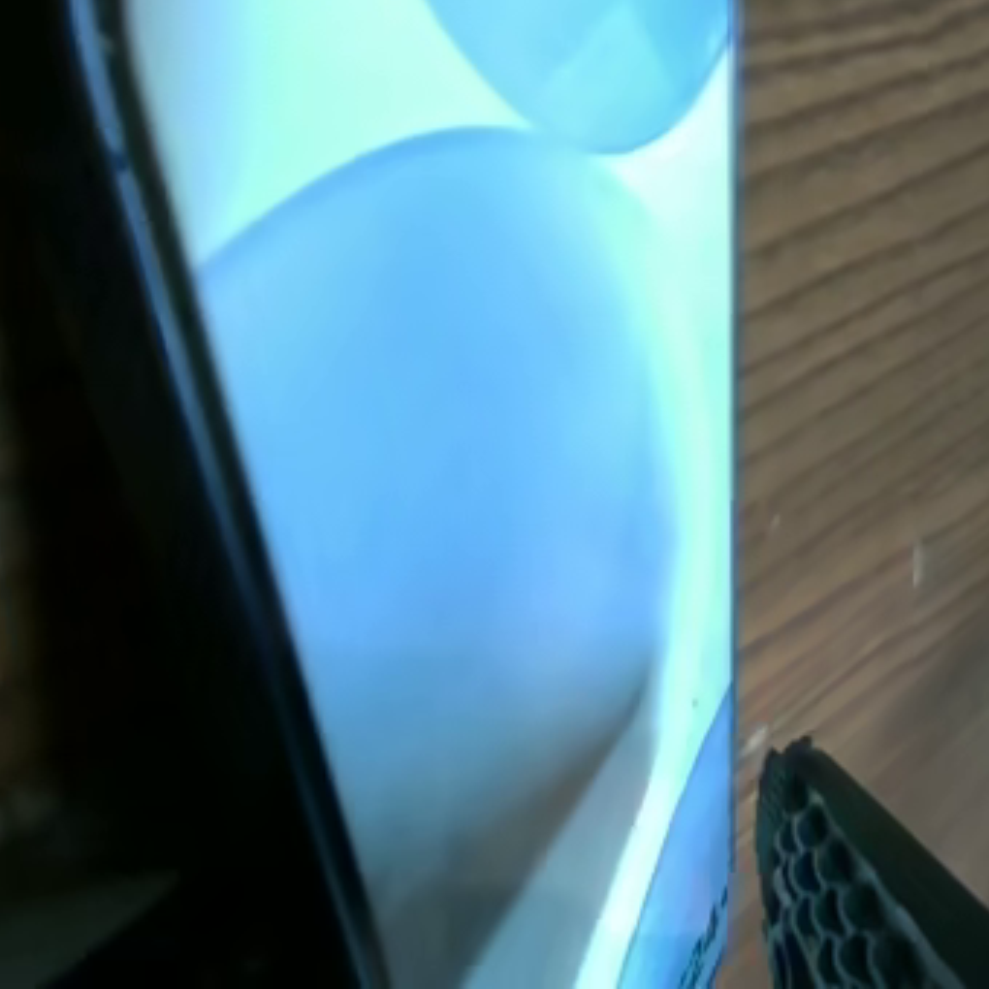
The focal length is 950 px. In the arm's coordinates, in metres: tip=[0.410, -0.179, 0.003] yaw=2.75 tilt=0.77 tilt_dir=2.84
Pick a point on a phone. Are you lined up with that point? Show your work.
Phone: pixel (455, 440)
Going straight down, the gripper lands at: (534, 801)
Offset right in the image ≈ -0.011 m
Offset up in the image ≈ 0.043 m
Image right, in the arm's axes = (cos(yaw), sin(yaw)) = (cos(2.75), sin(2.75)) = (-0.924, 0.382)
Image up, in the arm's axes = (-sin(yaw), cos(yaw)) = (-0.382, -0.924)
Move = offset right × image right + offset up × image up = -0.011 × (-0.924, 0.382) + 0.043 × (-0.382, -0.924) = (-0.006, -0.044) m
New position = tip + move = (0.410, -0.179) + (-0.006, -0.044) = (0.404, -0.223) m
Distance to move = √((-0.006)² + (-0.044)²) = 0.044 m
Lined up (within 0.02 m)? 0.044 ≥ 0.02, so no
